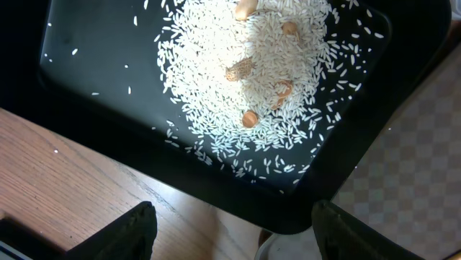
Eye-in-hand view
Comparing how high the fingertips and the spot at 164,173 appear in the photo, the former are lower.
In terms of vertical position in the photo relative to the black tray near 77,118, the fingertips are further down.
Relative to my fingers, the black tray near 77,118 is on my left.
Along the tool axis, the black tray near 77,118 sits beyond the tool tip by 10.6 cm.
